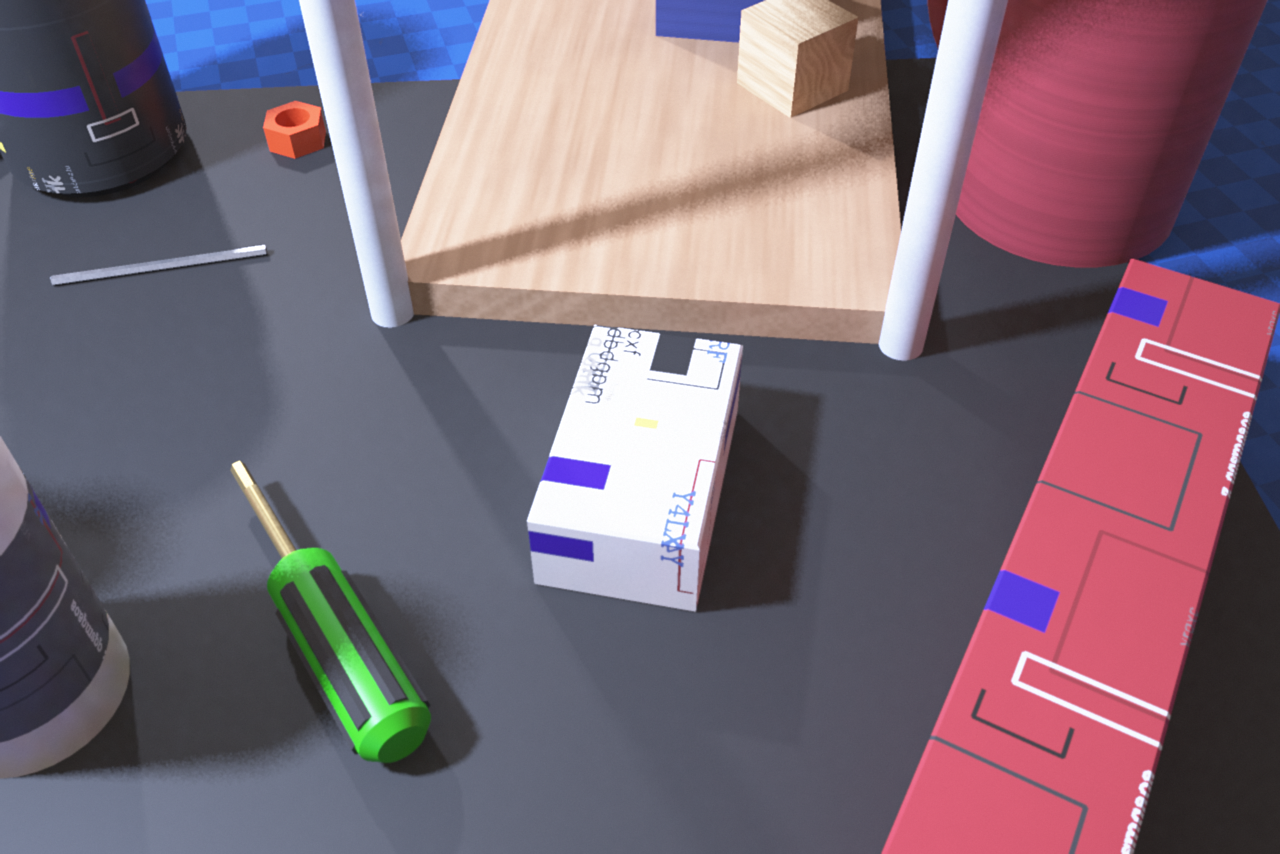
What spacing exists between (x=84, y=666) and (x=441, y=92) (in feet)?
0.889

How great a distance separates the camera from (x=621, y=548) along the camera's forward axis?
27.8cm

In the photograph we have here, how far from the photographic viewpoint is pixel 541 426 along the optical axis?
0.335 m

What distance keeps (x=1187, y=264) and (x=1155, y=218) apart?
25 millimetres

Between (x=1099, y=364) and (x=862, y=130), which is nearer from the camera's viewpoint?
(x=1099, y=364)

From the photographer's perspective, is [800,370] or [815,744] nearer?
[815,744]

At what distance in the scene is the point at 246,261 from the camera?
1.262 ft

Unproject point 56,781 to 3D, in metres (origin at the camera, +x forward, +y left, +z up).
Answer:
(0.262, 0.131, -0.079)

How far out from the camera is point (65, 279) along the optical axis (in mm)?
375

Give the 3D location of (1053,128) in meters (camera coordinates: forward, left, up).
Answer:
(0.351, -0.124, 0.089)

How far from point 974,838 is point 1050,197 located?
8.93 inches

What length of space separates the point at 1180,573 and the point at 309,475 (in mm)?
219

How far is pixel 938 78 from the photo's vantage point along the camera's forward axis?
288 mm

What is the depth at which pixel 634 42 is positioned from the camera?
0.453m

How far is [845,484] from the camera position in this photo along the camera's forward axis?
320mm

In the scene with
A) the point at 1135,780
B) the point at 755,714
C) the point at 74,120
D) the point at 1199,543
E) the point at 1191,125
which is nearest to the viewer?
the point at 1135,780

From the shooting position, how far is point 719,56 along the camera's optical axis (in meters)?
0.446
